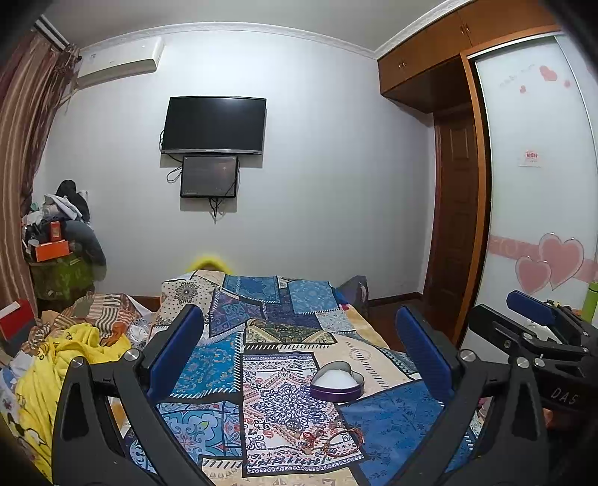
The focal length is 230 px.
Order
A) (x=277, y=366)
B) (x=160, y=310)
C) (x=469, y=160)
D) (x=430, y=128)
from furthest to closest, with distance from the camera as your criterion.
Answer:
(x=430, y=128), (x=469, y=160), (x=160, y=310), (x=277, y=366)

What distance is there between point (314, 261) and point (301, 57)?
5.784 feet

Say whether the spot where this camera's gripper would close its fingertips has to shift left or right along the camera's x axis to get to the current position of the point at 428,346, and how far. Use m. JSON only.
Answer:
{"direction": "right", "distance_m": 0.054}

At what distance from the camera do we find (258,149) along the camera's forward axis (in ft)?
4.873

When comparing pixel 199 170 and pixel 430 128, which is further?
pixel 430 128

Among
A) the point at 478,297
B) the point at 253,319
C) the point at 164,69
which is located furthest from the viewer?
the point at 164,69

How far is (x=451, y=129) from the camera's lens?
1695 mm

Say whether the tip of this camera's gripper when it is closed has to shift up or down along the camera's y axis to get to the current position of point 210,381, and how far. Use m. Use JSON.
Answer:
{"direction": "down", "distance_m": 0.232}

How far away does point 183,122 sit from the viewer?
50.79 inches

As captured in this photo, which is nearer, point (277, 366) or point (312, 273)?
point (277, 366)

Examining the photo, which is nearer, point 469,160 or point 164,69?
point 164,69

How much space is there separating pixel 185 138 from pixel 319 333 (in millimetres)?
1458

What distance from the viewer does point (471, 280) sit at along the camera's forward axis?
102.4 cm

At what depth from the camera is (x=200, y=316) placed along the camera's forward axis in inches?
4.21

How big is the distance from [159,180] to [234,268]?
0.857 m

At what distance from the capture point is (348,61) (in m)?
1.613

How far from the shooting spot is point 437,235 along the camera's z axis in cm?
199.8

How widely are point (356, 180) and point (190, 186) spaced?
4.196 feet

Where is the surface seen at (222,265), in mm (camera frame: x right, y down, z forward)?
(-563, 183, 1617)

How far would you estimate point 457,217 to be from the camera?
1.742 meters

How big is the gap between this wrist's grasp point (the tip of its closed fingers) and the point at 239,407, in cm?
31.5

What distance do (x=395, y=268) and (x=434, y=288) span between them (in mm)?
481

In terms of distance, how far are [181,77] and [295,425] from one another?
2.052 metres

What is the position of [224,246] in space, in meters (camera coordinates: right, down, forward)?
(-0.542, 0.037, 1.598)

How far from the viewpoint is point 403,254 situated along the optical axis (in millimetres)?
2102

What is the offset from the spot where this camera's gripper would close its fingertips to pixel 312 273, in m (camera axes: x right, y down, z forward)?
(0.105, 0.222, 1.706)

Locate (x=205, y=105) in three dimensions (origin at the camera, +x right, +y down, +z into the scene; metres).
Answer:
(-0.662, -0.953, 1.312)
